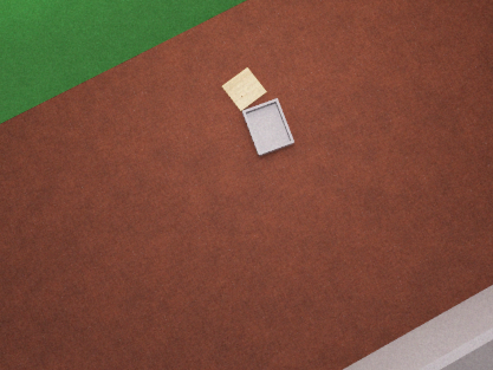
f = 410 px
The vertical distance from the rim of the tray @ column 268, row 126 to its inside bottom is 0.021 m.
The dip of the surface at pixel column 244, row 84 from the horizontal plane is 0°.
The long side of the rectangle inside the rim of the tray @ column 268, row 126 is 0.110 m.
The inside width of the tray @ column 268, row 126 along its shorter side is 0.084 m.
